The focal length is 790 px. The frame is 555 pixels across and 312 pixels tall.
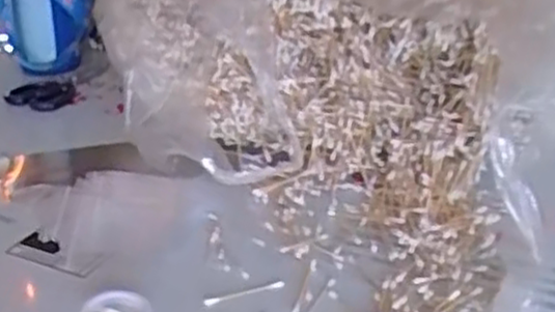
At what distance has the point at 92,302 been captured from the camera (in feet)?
2.004

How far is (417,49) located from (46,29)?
578 mm

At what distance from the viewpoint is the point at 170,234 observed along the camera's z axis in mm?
744

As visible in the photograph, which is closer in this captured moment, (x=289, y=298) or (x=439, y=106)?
(x=289, y=298)

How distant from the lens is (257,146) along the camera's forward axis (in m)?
0.891

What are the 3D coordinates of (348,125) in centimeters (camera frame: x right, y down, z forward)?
(7.3, -3.1, 82.2)

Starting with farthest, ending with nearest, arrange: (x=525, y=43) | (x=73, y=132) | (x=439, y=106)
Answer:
(x=73, y=132) → (x=439, y=106) → (x=525, y=43)

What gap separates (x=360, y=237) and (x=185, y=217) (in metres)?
0.171

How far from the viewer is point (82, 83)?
1.123 metres

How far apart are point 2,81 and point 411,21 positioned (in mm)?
653

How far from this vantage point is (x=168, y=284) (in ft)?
2.212

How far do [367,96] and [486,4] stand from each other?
15.4cm

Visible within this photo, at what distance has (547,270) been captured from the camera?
2.292 ft

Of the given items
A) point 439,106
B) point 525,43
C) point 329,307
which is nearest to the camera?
point 329,307

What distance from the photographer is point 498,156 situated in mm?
625

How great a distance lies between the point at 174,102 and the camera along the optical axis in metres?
0.883

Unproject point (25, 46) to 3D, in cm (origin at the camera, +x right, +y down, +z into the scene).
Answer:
(-37.1, -16.2, 113.9)

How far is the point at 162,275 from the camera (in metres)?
0.687

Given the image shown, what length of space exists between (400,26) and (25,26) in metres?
0.591

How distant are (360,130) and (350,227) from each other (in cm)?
12.0

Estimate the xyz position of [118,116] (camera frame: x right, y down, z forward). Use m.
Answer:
(-0.204, -0.051, 1.001)

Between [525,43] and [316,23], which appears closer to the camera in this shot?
[525,43]
